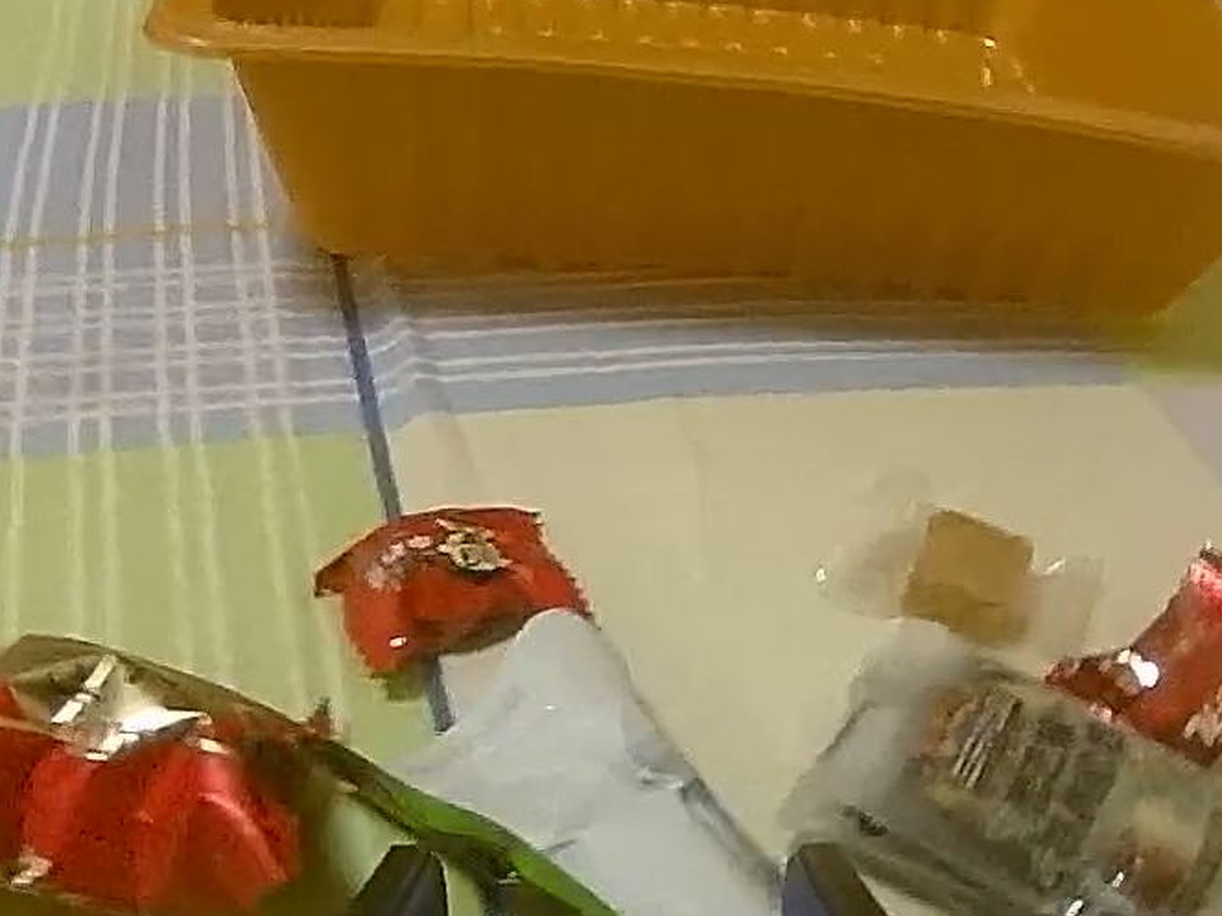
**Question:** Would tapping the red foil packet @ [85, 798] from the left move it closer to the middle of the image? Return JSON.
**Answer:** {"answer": "yes"}

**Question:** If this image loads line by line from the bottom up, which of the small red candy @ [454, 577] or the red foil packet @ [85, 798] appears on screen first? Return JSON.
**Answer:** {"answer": "the red foil packet"}

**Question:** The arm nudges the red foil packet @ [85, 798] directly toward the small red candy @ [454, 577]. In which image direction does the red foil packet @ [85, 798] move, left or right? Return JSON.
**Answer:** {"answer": "right"}

